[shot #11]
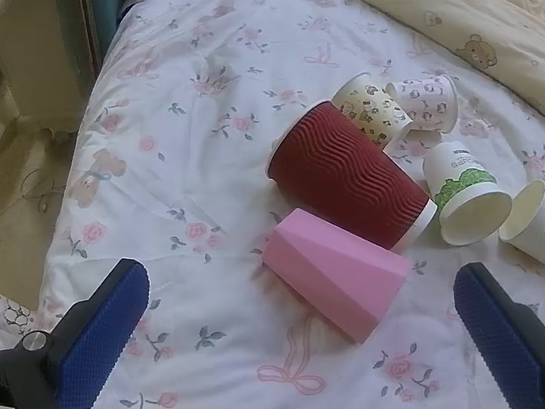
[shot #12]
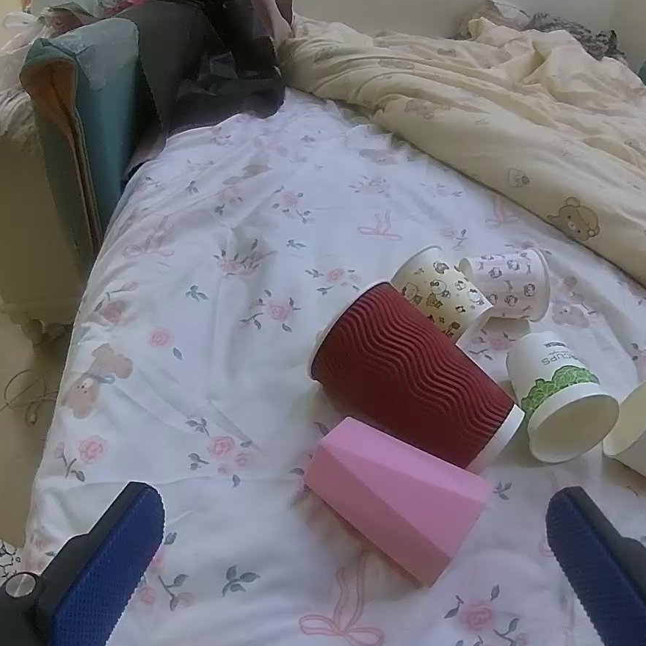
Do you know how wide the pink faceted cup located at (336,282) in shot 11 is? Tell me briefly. Maybe 5.9 cm.
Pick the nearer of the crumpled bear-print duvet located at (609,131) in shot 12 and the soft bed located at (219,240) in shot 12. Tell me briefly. the soft bed
